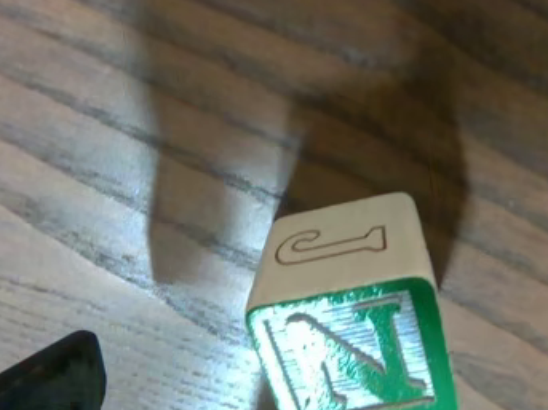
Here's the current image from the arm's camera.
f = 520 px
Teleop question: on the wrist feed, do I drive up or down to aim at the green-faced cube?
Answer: Up
